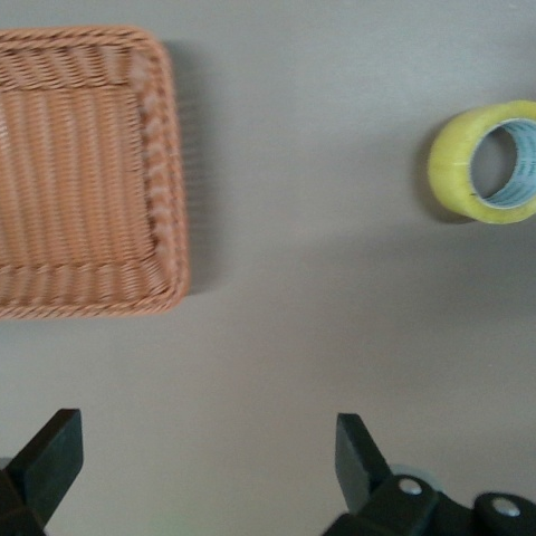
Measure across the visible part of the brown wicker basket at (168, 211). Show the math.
Real span ≈ 25.0 cm
Opposite edges: (23, 29), (33, 318)
Span in the image = √((33 - 23)² + (318 - 29)²) = 289 px
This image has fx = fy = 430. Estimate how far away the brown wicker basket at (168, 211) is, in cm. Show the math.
Distance from the camera = focal length × real span / span in the image = 430 × 25.0 / 289 = 37.2 cm
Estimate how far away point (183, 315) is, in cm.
47.4
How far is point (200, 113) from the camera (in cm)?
41.2
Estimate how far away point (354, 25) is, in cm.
39.6
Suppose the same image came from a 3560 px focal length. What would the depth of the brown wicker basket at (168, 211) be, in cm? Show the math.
Distance from the camera = focal length × real span / span in the image = 3560 × 25.0 / 289 = 308.0 cm
